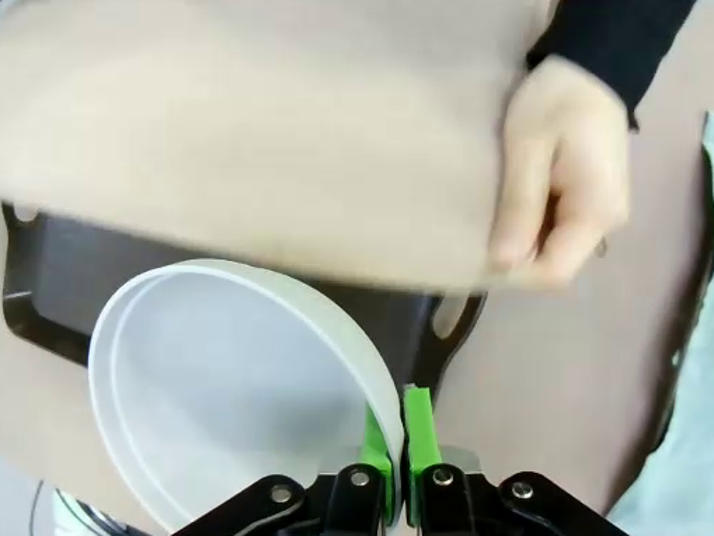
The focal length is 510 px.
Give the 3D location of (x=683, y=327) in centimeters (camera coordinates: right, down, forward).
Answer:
(25.6, 4.5, 34.1)

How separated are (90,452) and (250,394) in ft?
1.173

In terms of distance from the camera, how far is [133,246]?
393mm

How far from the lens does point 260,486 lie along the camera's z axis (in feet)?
0.332

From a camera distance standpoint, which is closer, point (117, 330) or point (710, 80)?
point (117, 330)

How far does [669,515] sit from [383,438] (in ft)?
1.172

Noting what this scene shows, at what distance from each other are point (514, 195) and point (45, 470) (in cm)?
50.7

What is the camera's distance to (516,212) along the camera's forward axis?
0.724 feet

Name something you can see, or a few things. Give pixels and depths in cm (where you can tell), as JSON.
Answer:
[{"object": "beige mat", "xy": [248, 122]}, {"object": "white bowl", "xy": [226, 387], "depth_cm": 16.9}]

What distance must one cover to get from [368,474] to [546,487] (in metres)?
0.039

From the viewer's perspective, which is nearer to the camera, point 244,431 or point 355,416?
point 355,416

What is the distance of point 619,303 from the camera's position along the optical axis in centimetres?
34.8

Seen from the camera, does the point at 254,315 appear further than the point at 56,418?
No

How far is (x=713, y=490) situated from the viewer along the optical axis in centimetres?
32.5

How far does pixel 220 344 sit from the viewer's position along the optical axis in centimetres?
16.3

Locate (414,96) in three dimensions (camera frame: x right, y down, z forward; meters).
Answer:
(0.037, -0.114, 0.322)

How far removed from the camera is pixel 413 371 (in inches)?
14.40

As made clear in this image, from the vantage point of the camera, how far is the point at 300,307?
0.129 meters
